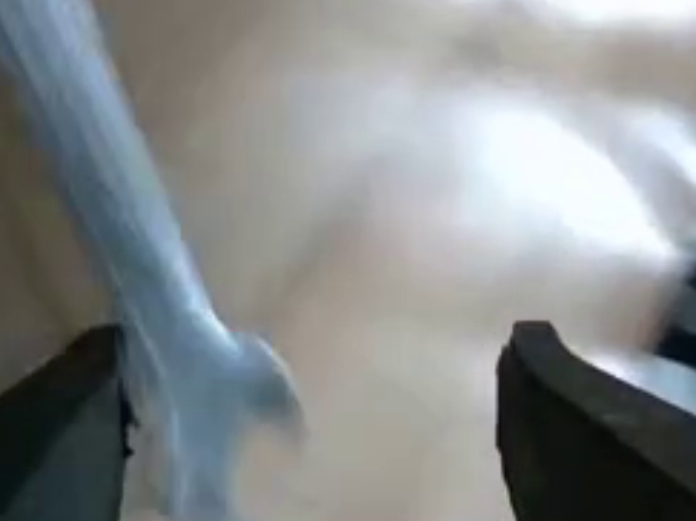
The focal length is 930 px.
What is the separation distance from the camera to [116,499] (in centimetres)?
9.5

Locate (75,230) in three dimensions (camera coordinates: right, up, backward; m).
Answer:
(-0.028, 0.003, -0.093)

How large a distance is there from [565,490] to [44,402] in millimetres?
48

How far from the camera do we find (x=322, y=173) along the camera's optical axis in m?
0.128

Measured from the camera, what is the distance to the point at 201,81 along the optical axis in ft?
0.333

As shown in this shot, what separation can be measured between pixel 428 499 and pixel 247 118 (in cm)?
11.1

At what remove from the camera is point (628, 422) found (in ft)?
0.277

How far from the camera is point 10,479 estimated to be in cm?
6.7

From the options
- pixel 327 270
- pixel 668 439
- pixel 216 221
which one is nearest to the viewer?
pixel 668 439

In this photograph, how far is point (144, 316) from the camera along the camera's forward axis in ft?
0.344

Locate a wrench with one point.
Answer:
(58, 121)

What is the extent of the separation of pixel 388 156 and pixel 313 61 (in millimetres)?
28

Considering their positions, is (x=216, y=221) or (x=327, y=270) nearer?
(x=216, y=221)

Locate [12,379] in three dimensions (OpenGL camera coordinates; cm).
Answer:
(-3.4, -1.2, -9.1)

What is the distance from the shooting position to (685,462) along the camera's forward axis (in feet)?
0.251

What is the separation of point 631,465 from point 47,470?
47 mm

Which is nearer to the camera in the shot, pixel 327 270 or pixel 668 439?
pixel 668 439

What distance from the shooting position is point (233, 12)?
0.103m
